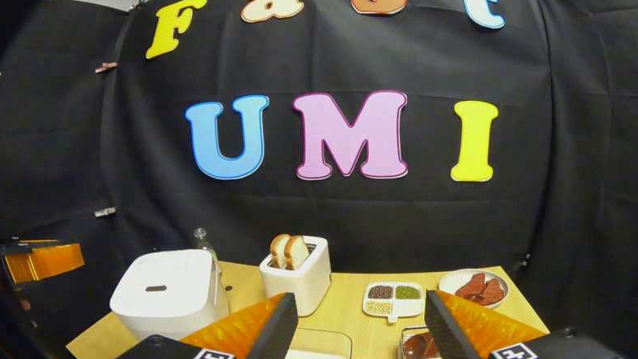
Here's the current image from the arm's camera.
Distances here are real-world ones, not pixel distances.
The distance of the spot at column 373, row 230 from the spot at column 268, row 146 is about 47.4 cm.
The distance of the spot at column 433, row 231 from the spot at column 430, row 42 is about 75.1 cm.
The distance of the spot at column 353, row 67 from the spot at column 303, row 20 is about 27.8 cm.
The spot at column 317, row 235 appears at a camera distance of 88.5 cm.
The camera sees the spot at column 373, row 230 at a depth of 85.3 cm.
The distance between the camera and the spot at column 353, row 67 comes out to 76.9 cm.
